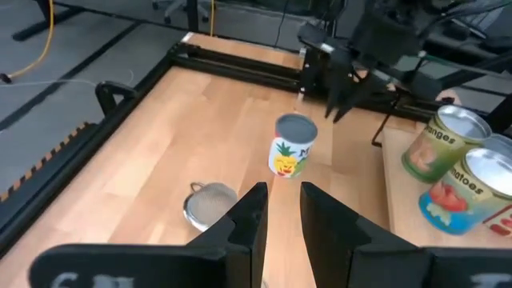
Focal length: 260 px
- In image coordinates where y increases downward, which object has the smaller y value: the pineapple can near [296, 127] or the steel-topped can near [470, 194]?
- the pineapple can
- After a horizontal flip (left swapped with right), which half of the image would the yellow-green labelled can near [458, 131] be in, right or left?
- left
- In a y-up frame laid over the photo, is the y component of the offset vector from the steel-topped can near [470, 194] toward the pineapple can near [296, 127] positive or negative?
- positive
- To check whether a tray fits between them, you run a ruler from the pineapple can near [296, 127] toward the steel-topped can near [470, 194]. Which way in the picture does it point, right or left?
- right
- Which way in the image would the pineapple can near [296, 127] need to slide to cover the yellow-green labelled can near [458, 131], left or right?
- right
